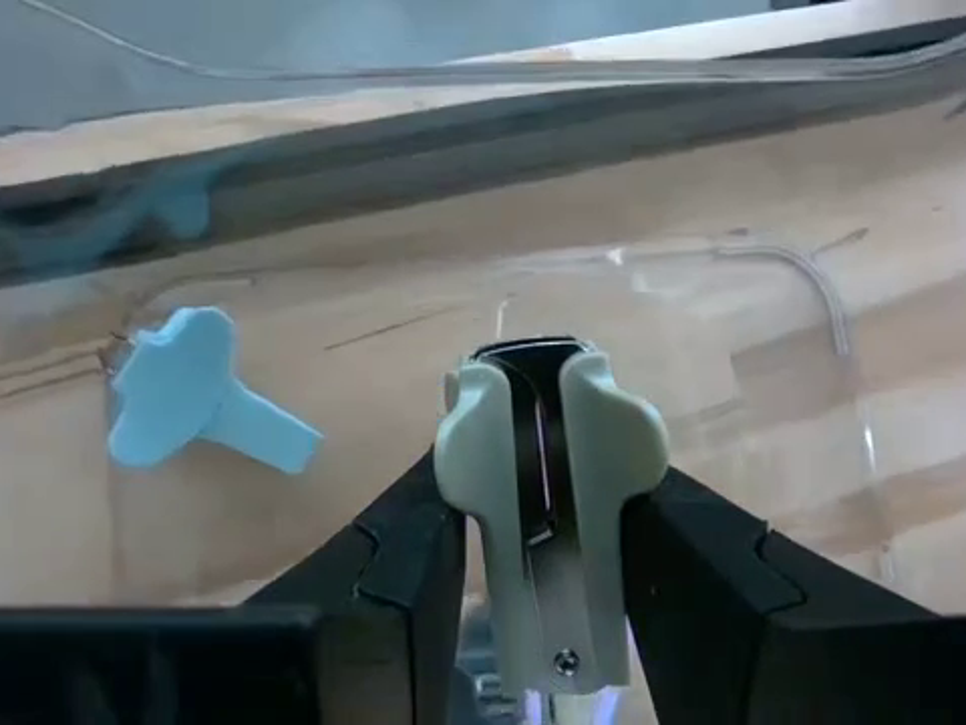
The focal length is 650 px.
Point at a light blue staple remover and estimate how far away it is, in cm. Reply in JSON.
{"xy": [196, 393], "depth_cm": 14.1}
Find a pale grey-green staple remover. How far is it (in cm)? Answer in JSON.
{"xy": [540, 462], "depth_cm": 9.0}
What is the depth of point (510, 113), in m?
0.194
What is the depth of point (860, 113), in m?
0.232
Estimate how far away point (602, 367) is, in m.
0.088
